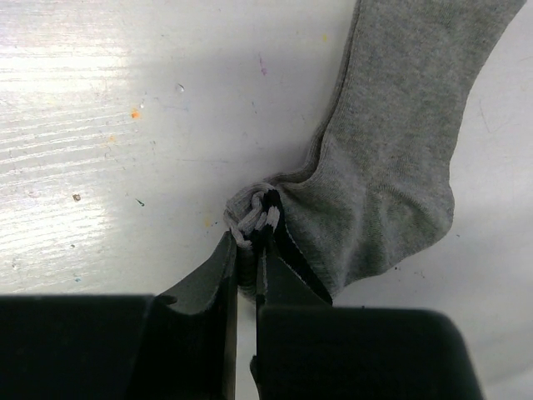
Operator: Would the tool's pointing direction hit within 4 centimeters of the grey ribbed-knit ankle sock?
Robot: No.
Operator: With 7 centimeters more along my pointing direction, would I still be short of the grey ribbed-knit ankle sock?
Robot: No.
